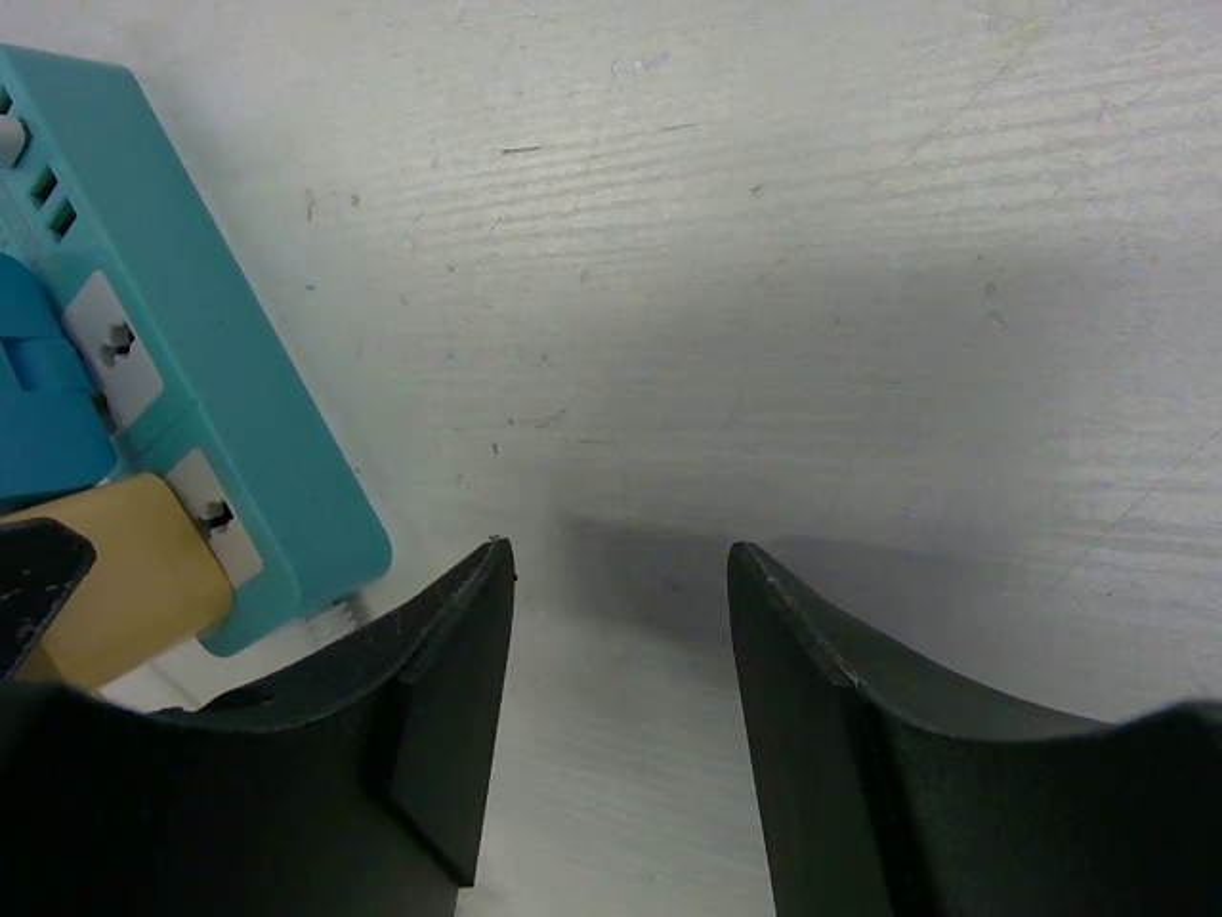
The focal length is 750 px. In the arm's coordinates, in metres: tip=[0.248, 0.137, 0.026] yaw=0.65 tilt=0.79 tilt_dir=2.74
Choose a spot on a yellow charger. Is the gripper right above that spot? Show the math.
Yellow charger: pixel (155, 591)
Where the gripper would land: (653, 538)
Offset right in the image ≈ -0.100 m
Offset up in the image ≈ -0.013 m
Image right, in the arm's axes = (cos(yaw), sin(yaw)) = (cos(0.65), sin(0.65)) = (0.796, 0.605)
Image up, in the arm's axes = (-sin(yaw), cos(yaw)) = (-0.605, 0.796)
Move = offset right × image right + offset up × image up = -0.100 × (0.796, 0.605) + (-0.013) × (-0.605, 0.796) = (-0.072, -0.071) m
Goal = tip + move = (0.248, 0.137) + (-0.072, -0.071) = (0.176, 0.066) m
Distance to move = √((-0.072)² + (-0.071)²) = 0.101 m
Lined up (within 0.02 m)? 0.101 ≥ 0.02, so no
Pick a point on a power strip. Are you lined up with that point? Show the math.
Power strip: pixel (104, 214)
Where the gripper would land: (653, 538)
Offset right in the image ≈ -0.127 m
Offset up in the image ≈ 0.070 m
Image right, in the arm's axes = (cos(yaw), sin(yaw)) = (cos(0.65), sin(0.65)) = (0.796, 0.605)
Image up, in the arm's axes = (-sin(yaw), cos(yaw)) = (-0.605, 0.796)
Move = offset right × image right + offset up × image up = -0.127 × (0.796, 0.605) + 0.070 × (-0.605, 0.796) = (-0.143, -0.021) m
Goal = tip + move = (0.248, 0.137) + (-0.143, -0.021) = (0.105, 0.116) m
Distance to move = √((-0.143)² + (-0.021)²) = 0.145 m
Lined up (within 0.02 m)? 0.145 ≥ 0.02, so no
